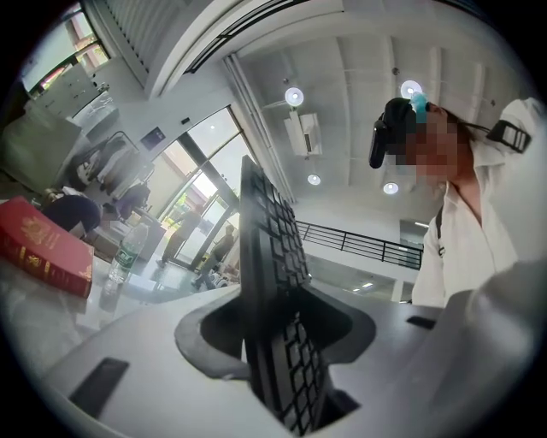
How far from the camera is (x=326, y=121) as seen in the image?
375.0 cm

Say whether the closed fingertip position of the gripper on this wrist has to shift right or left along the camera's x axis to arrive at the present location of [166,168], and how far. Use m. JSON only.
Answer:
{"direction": "left", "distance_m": 2.541}

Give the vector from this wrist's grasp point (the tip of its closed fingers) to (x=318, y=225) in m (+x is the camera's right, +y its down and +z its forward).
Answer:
(1.788, 0.160, 5.127)

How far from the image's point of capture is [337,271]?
4811 mm

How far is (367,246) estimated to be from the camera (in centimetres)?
409.1

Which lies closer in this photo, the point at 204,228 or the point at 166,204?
the point at 166,204

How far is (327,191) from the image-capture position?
6.11m

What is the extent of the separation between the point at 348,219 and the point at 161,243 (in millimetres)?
6285

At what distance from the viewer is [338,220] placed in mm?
5084

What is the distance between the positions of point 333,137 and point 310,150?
1.44 metres

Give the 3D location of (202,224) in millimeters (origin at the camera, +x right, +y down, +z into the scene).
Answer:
(-2107, 122, 3435)

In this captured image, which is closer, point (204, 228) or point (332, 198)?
point (204, 228)

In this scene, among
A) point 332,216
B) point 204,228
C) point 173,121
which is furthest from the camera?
point 332,216

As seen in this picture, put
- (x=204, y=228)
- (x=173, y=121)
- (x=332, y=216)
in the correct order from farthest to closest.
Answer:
(x=332, y=216) → (x=204, y=228) → (x=173, y=121)

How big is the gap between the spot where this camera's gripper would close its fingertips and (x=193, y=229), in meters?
3.87

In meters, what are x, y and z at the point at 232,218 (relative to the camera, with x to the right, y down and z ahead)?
(-1.477, -0.061, 4.377)

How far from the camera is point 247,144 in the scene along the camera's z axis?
426.0cm

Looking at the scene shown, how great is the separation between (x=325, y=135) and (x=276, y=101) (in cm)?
218.9

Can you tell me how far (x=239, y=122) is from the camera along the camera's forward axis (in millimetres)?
3645

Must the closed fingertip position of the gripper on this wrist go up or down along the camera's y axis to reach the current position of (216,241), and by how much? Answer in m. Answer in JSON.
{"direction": "down", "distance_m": 0.639}

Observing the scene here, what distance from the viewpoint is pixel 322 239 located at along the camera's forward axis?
15.579ft

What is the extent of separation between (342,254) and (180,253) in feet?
16.72

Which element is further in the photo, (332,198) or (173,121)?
(332,198)

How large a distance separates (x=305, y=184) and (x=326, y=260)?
3.79 metres

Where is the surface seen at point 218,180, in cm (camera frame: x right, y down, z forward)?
(-171.4, -121.4, 361.9)

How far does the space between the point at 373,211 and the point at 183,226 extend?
6805mm

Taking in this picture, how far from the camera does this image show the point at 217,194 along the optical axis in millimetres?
3712
